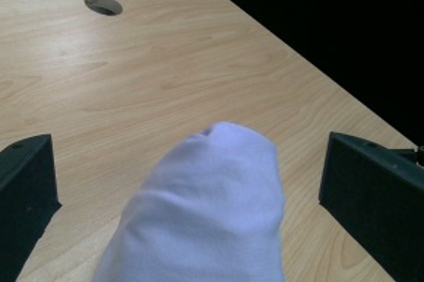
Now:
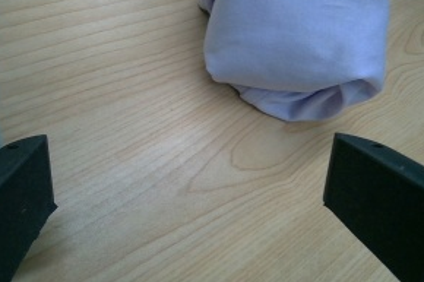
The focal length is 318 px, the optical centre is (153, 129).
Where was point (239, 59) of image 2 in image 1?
out of view
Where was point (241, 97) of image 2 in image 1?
out of view
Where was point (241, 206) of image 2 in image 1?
out of view
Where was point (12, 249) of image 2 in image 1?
on the gripper
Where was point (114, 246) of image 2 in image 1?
out of view
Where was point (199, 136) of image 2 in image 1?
out of view
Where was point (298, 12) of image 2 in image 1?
out of view
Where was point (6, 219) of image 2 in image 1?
on the gripper
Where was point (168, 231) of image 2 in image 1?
out of view
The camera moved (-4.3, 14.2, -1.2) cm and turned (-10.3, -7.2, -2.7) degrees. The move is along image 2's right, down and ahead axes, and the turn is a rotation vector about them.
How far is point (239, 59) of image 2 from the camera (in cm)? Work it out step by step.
In image 1: out of view, so can't triangulate
Depth ≈ 15.1 cm
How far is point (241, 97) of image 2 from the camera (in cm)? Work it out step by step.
In image 1: out of view, so can't triangulate
Depth ≈ 17.4 cm
